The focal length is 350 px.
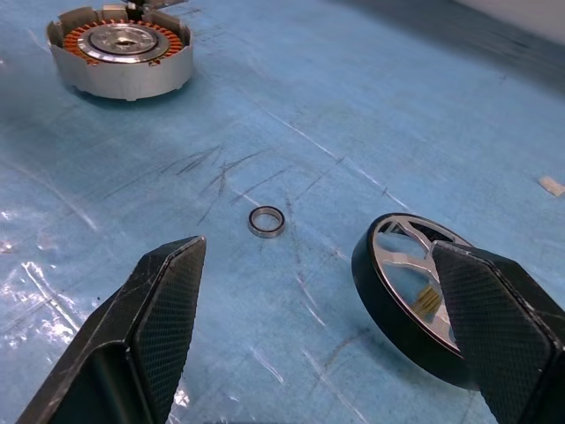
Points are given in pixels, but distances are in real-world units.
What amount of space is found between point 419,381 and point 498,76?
1.143ft

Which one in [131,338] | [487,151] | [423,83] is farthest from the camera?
[423,83]

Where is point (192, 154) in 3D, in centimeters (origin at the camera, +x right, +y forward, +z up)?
(-5.4, 21.8, 3.8)

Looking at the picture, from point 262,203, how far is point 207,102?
4.17 inches

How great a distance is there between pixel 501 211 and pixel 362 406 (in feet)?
0.518

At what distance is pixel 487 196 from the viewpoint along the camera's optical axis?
22.9 centimetres

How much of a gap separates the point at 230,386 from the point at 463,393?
0.316 ft

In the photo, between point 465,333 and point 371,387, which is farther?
point 371,387

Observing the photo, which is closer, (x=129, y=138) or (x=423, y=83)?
(x=129, y=138)

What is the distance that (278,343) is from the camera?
14.9cm

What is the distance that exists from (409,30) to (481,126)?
19.4 cm

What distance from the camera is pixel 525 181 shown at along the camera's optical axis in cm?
24.5

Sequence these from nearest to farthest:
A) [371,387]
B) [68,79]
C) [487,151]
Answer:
[371,387] → [68,79] → [487,151]

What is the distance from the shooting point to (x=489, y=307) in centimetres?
7.5

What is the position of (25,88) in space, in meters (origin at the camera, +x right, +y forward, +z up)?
(-0.177, 0.240, 0.088)

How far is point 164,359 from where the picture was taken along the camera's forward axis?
7.1 cm

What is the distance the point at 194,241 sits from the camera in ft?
0.314

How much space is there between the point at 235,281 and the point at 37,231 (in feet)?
0.326

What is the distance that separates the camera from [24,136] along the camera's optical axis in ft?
0.687

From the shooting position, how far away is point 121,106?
0.241 m

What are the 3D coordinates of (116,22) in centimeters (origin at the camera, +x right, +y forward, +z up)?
(-12.2, 25.9, 14.4)

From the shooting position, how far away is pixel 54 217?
0.174 m

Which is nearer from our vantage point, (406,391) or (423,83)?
(406,391)
